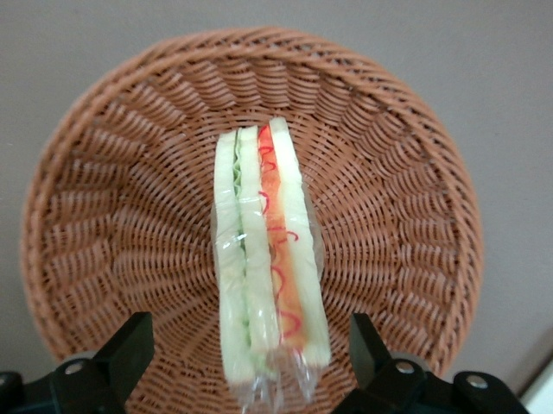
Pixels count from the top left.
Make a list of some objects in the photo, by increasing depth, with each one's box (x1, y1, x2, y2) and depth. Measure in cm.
- wrapped sandwich: [212, 118, 331, 412]; 14.6 cm
- brown wicker basket: [22, 28, 482, 414]; 24.9 cm

